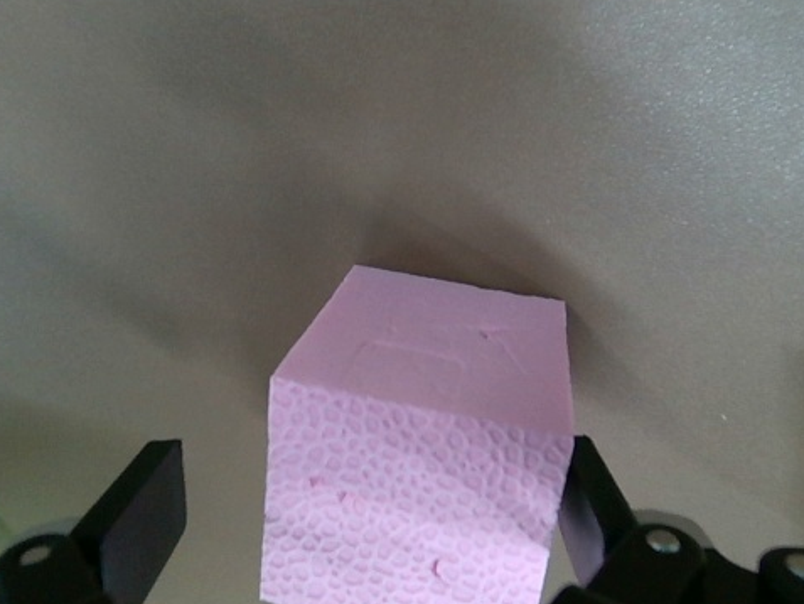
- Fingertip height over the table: 1.2 inches
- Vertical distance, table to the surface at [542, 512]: 2.5 inches
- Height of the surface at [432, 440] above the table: 2.5 inches
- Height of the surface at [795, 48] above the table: 0.0 inches
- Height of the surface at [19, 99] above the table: 0.0 inches
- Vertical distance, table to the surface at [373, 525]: 2.5 inches
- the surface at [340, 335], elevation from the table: 1.7 inches
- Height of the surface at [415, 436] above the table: 2.5 inches
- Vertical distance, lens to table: 6.6 inches
